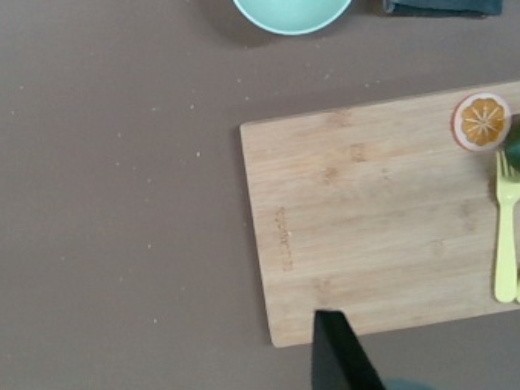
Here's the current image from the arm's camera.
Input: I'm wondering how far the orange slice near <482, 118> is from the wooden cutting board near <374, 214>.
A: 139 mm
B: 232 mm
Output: A
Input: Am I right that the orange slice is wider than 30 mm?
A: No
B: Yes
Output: B
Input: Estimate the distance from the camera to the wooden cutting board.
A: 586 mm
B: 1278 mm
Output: A
